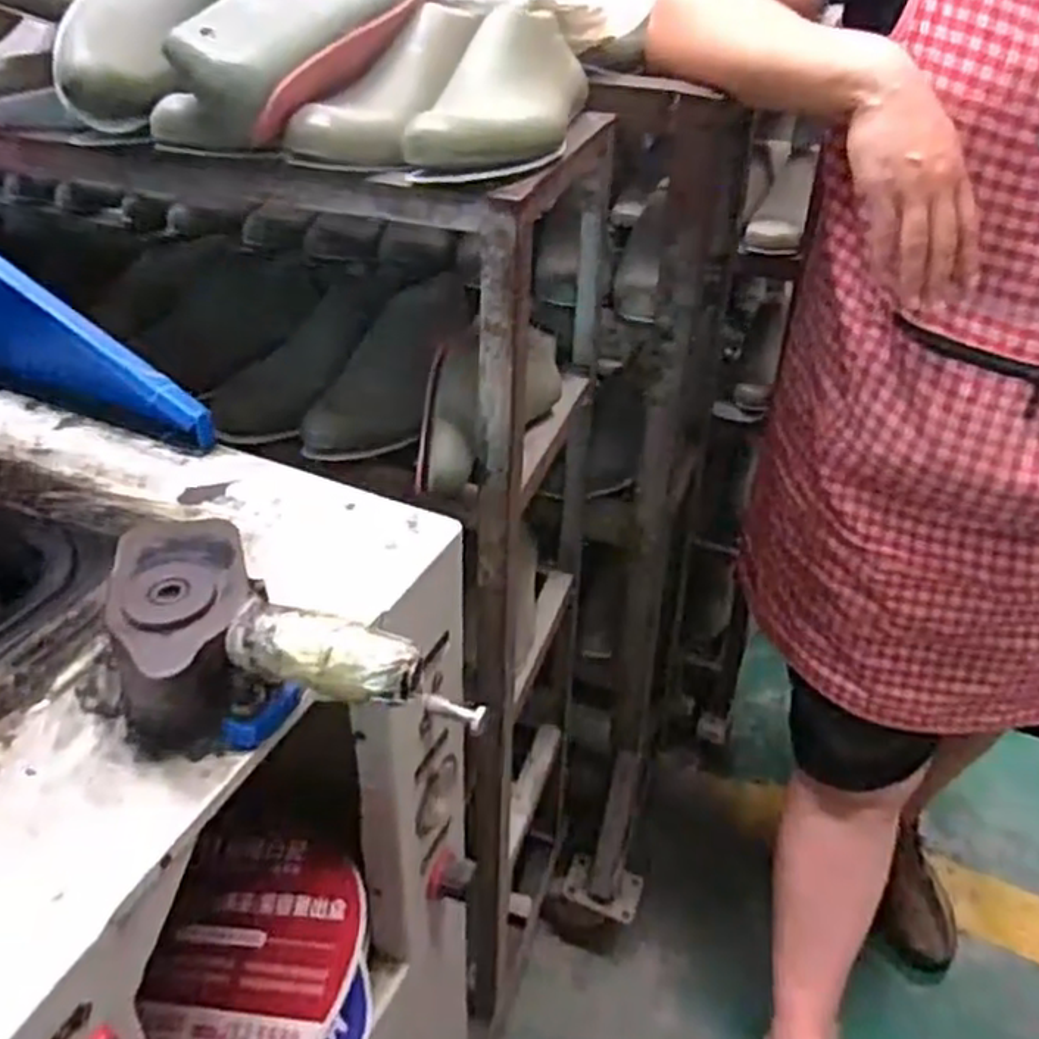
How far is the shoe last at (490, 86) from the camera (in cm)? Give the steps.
Edges: (540, 7), (417, 179)
Physical size ≈ 15.2 cm
Apparent size = sqrt((540 - 417)^2 + (179 - 7)^2) = 211 px
Focal length ≈ 920 px
Depth = focal length * physical size / apparent size = 920 * 15.2 / 211 = 66.3 cm
